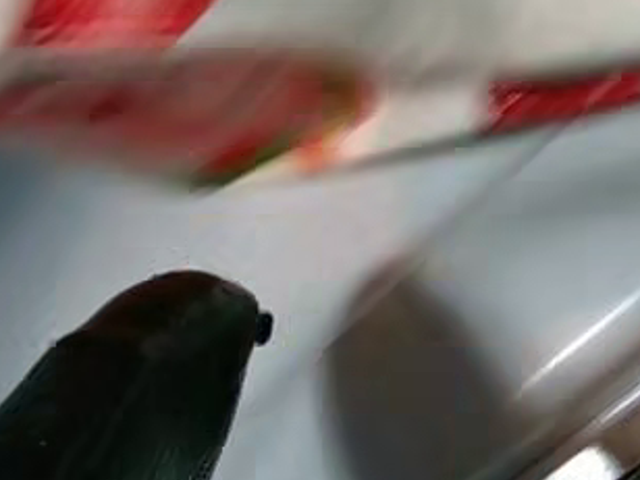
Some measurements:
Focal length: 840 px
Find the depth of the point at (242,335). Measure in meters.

Around 0.102 meters.

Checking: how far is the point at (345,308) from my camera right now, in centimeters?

Around 12.5 centimeters.

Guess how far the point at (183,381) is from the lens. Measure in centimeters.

Around 8.4 centimeters.

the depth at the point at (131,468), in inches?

Around 2.9 inches.

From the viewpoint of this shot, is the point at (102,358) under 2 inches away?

Nope.

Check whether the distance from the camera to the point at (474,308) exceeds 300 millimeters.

Nope.

